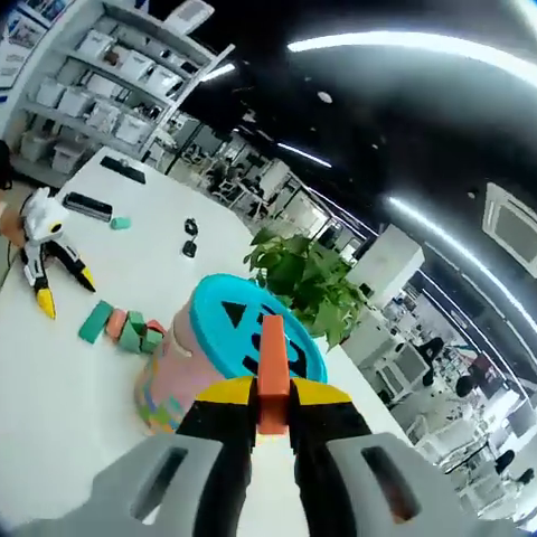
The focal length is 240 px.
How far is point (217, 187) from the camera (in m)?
5.77
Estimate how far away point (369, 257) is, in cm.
560.5
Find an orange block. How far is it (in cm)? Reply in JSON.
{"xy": [272, 344], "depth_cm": 13.3}
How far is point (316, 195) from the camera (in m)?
5.54
